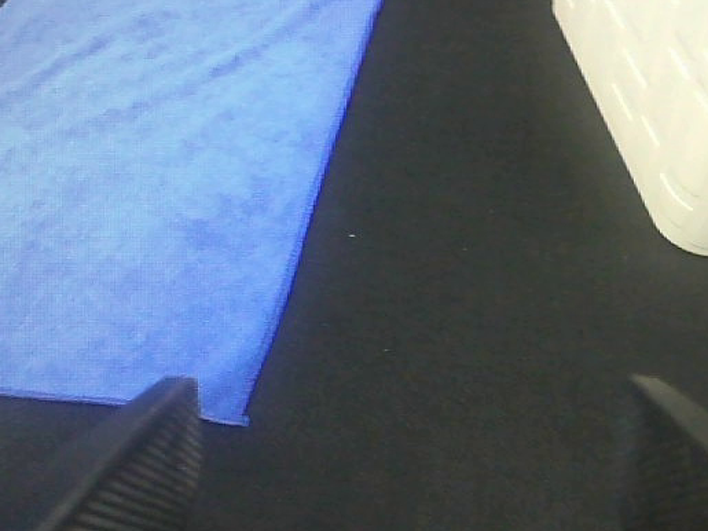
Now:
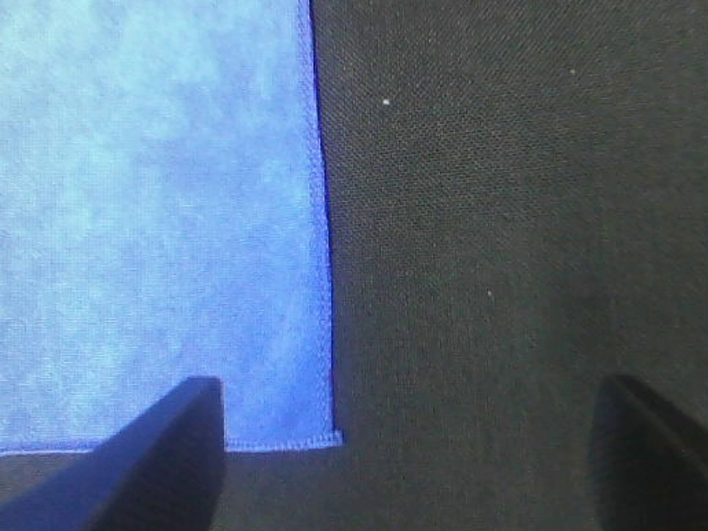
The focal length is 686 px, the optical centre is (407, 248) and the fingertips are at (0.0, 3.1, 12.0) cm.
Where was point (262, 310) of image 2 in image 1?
[220, 327]
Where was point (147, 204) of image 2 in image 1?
[163, 250]
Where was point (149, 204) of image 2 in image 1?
[164, 250]
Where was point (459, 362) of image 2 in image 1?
[351, 388]
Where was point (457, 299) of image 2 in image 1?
[362, 349]
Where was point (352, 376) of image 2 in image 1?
[270, 384]
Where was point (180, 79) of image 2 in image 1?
[222, 191]
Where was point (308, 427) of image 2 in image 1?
[227, 407]
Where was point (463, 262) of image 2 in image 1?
[373, 328]
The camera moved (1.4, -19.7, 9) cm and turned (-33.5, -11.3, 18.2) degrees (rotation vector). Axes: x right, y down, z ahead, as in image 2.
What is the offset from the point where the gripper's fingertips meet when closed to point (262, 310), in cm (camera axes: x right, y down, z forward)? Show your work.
Same point in image 1: (220, 327)
Lens distortion: small
With the camera's turn undone = (220, 327) rotated by (33.5, 11.3, -18.2) degrees = (319, -51)
Shift in y = -51 - 310 = -361 px
Pixels from centre = -51 - 248 = -299 px
Depth = (focal length * move down - pixels from centre * move ahead) / shift = (686 * (-19.7) - (-299) * 9) / (-361) = (-13514.2 - (-2691)) / (-361) = -10823.2 / (-361) = 30.0 cm
Right of the camera = (x - centre x) * depth / focal length = (262 - 407) * 30.0 / 686 = -6.3 cm
Down from the camera = (y - centre y) * depth / focal length = (310 - 248) * 30.0 / 686 = 2.7 cm
From the fingertips = (right, down, depth) - fingertips = (-6.3, 2.7, 30.0) - (0.0, 3.1, 12.0) = (-6.3, -0.4, 18.0) cm
Between the fingers? no
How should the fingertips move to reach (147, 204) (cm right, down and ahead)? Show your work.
Same point in image 1: (163, 250)
Lens distortion: small
With the camera's turn undone = (163, 250) rotated by (33.5, 11.3, -18.2) degrees = (228, -114)
Shift in y = -114 - 204 = -318 px
Pixels from centre = -114 - 248 = -362 px
Depth = (focal length * move down - pixels from centre * move ahead) / shift = (686 * (-19.7) - (-362) * 9) / (-318) = (-13514.2 - (-3258)) / (-318) = -10256.2 / (-318) = 32.3 cm
Right of the camera = (x - centre x) * depth / focal length = (147 - 407) * 32.3 / 686 = -12.2 cm
Down from the camera = (y - centre y) * depth / focal length = (204 - 248) * 32.3 / 686 = -2.1 cm
From the fingertips = (right, down, depth) - fingertips = (-12.2, -2.1, 32.3) - (0.0, 3.1, 12.0) = (-12.2, -5.2, 20.3) cm
Between the fingers? no
